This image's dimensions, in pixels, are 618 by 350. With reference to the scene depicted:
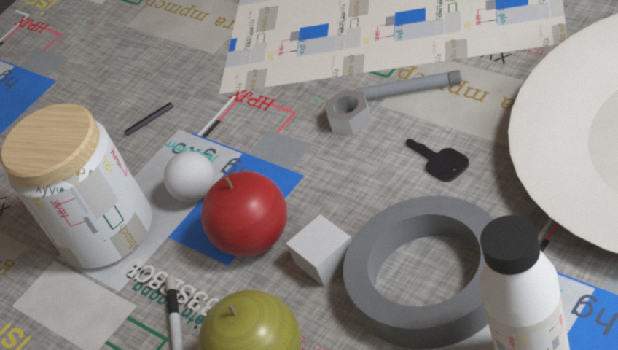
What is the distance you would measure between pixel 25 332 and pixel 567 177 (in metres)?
0.41

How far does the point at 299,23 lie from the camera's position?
914mm

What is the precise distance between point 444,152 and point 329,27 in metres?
0.20

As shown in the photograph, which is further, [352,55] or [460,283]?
[352,55]

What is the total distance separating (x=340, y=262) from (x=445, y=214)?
0.08m

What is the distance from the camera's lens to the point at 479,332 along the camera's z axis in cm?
64.5

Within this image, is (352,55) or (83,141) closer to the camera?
(83,141)

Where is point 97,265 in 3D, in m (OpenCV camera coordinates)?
(-0.161, 0.069, 0.767)

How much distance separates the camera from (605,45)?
2.509 feet

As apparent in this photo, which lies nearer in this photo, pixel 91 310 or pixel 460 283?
pixel 460 283

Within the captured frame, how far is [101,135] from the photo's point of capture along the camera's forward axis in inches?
28.85

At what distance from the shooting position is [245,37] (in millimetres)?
923

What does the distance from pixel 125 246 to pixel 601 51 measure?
391 mm

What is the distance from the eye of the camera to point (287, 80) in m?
0.86

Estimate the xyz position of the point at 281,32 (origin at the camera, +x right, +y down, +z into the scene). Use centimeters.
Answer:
(-2.5, -12.9, 91.3)

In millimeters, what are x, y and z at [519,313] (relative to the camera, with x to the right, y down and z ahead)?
(113, 75, 540)

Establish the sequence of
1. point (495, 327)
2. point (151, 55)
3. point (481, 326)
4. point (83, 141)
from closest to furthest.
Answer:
point (495, 327) < point (481, 326) < point (83, 141) < point (151, 55)

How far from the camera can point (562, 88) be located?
0.75 m

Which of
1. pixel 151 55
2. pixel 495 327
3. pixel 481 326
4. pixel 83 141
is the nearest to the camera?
pixel 495 327

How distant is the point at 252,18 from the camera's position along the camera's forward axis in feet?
3.08

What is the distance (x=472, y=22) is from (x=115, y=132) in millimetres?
323

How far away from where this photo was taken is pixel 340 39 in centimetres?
88.3

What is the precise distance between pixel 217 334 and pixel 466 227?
0.598ft
